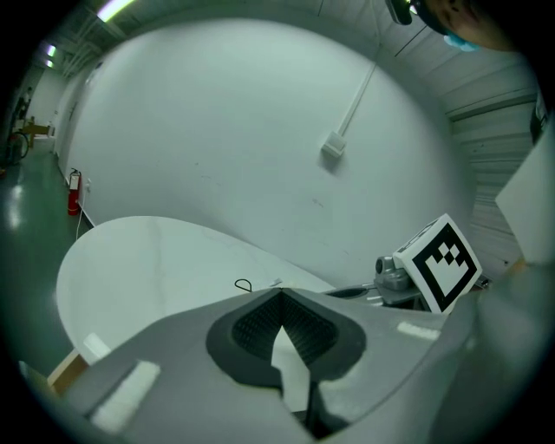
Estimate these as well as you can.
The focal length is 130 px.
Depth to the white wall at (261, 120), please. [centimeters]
48.7 centimeters.
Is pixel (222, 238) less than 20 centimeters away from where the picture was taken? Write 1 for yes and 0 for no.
0
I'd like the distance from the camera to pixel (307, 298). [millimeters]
87 millimeters.
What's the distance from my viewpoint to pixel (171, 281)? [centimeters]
21.1 centimeters, roughly.
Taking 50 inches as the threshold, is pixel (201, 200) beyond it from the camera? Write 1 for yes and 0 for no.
0
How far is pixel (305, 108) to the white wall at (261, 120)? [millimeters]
Looks like 212 millimeters.
